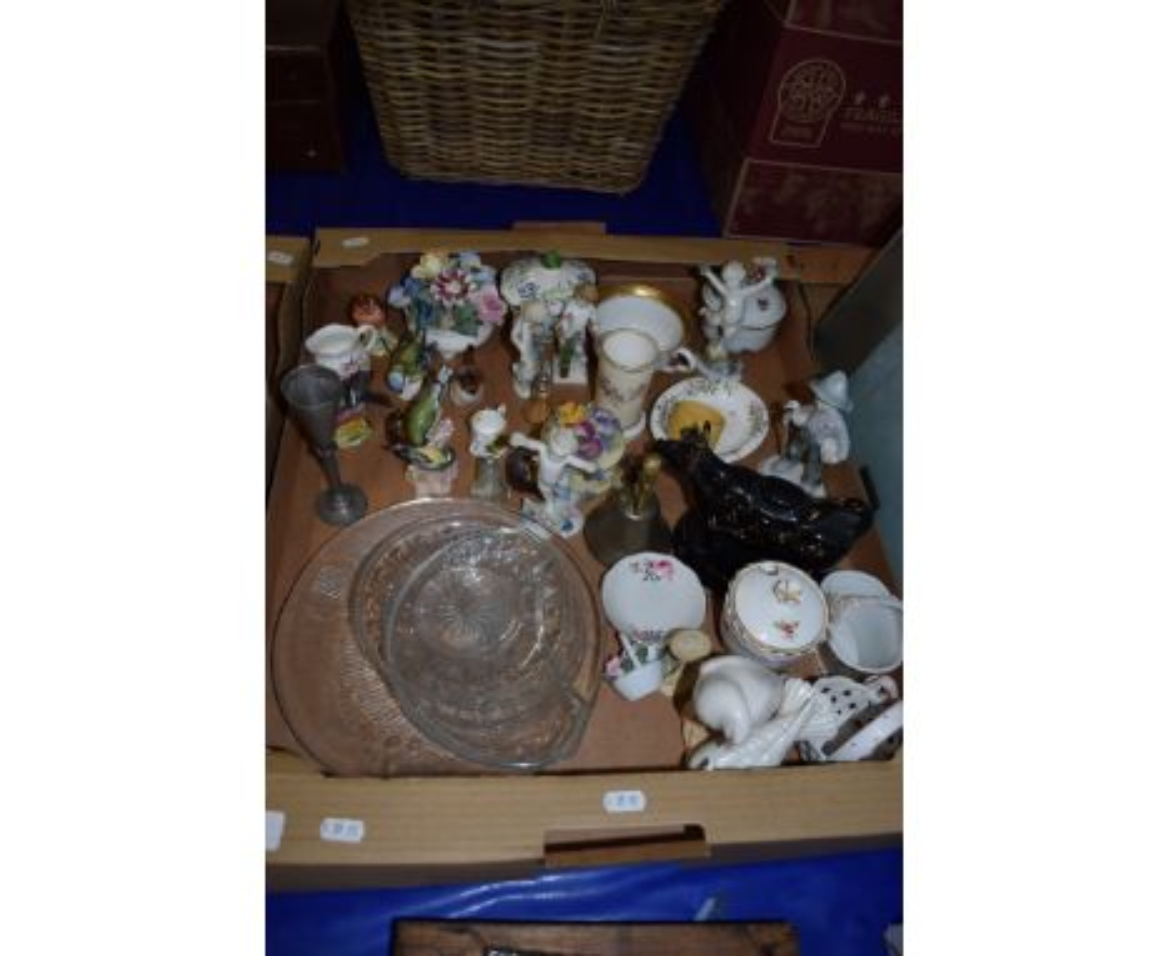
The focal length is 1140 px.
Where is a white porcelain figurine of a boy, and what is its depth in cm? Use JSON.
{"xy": [814, 436], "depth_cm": 108.3}
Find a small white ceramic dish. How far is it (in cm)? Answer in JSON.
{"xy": [726, 404], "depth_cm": 117.1}
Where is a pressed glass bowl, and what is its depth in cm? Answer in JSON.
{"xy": [481, 634], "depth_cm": 100.6}
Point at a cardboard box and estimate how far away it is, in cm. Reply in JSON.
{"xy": [591, 784], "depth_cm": 87.2}
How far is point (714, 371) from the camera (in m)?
1.188
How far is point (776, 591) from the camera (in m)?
0.964
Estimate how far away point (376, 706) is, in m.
0.961
